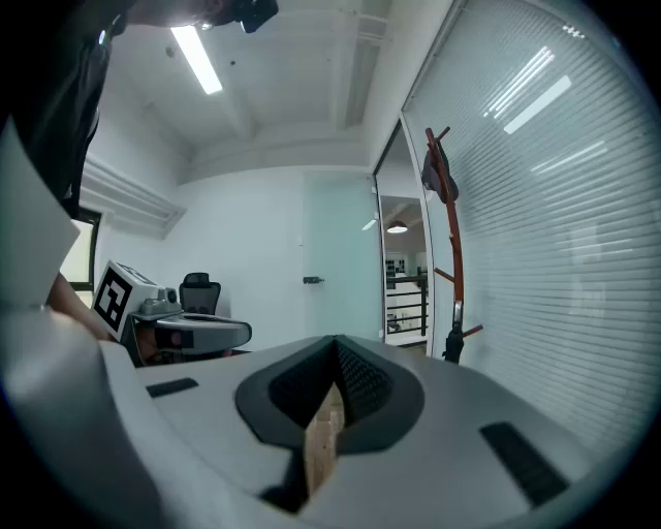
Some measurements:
1. Work out how far the umbrella near (452,344) is from the camera's viewpoint. Give it in metres. Leave out the unit.
0.42
2. Work out how far the point at (453,359) is from the camera's viewpoint. Give it in metres. Leave out the unit.
0.41
3. Work out how far the point at (346,180) is from the camera's viewpoint. Give it in metres. Leave out the unit.
1.78
4. Work out how far the point at (317,212) is from the camera's viewpoint. Give it in metres. Leave out the unit.
1.73
5. Work out how far the point at (280,159) is from the camera's viewpoint. Give it in metres. Leave out the unit.
1.85
